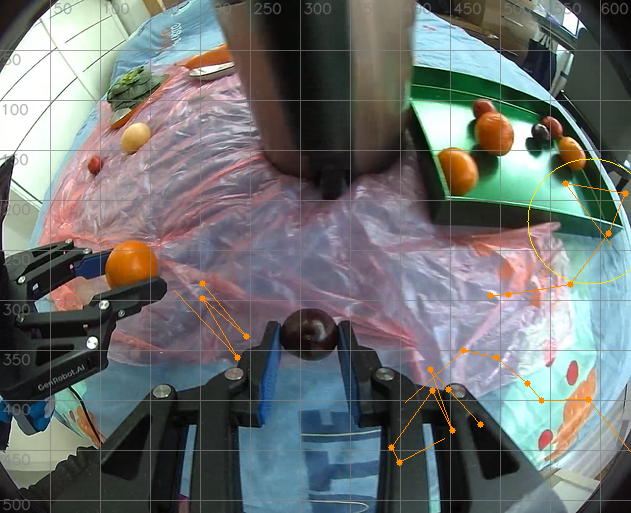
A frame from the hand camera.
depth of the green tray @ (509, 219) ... 13.6 cm
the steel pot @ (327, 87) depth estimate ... 6.3 cm
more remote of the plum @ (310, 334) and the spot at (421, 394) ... the plum @ (310, 334)
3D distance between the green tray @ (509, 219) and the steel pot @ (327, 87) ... 16.6 cm
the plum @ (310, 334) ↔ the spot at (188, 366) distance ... 11.6 cm
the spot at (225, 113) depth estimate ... 23.9 cm
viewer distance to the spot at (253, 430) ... 13.9 cm
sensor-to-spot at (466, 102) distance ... 20.7 cm
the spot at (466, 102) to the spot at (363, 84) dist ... 21.8 cm
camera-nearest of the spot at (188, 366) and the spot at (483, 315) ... the spot at (483, 315)
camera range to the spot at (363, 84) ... 11.2 cm
